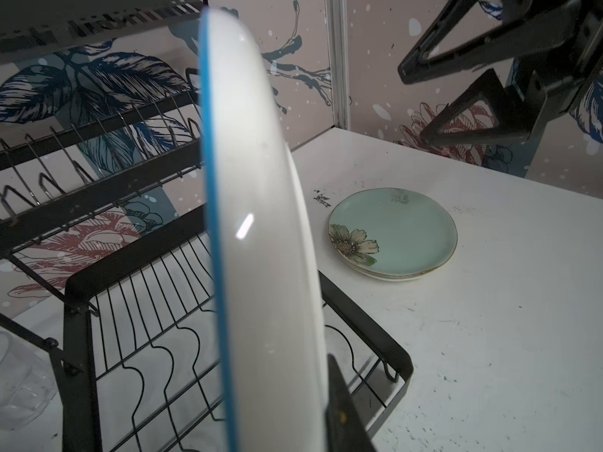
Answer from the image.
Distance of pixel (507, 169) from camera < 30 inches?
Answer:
yes
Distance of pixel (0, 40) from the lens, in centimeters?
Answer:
25.8 centimeters
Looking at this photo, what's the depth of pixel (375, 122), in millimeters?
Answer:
761 millimeters
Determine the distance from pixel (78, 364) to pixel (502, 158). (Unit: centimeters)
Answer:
81.4 centimeters
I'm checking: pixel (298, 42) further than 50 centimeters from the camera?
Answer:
yes
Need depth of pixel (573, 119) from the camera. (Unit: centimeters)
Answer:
44.9 centimeters
